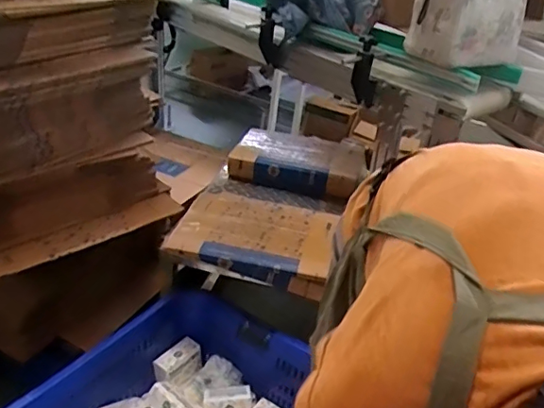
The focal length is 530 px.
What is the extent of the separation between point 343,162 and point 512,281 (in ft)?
4.384

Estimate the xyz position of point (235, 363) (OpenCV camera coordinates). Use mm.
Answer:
(-99, 434, 1433)

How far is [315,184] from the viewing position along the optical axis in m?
1.665

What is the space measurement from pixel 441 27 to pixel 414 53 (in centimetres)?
10.0

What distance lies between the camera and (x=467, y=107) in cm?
117.8

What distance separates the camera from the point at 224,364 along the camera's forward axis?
1434 millimetres

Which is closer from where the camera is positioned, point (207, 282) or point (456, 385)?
point (456, 385)

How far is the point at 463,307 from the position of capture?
475 millimetres

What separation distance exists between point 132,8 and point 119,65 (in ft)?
0.450

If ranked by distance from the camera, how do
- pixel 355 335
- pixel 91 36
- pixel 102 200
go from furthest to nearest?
pixel 102 200, pixel 91 36, pixel 355 335

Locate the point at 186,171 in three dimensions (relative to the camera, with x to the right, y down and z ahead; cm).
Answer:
(-36.5, -13.9, 224.7)

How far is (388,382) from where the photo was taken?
486 mm

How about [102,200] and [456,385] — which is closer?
[456,385]

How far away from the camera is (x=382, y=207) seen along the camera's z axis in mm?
737

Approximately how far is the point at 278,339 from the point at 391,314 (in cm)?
90.8

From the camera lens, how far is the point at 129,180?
4.576 feet

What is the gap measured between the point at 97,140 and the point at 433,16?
34.03 inches

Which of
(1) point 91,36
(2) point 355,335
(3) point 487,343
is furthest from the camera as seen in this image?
(1) point 91,36

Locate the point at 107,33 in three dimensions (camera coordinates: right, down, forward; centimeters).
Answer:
(-38.4, -39.7, 122.6)

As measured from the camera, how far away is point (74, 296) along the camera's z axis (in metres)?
1.520

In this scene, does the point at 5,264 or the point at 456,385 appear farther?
the point at 5,264

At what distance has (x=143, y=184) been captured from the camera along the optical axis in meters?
1.430

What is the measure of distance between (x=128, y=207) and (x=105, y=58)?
39.5 cm
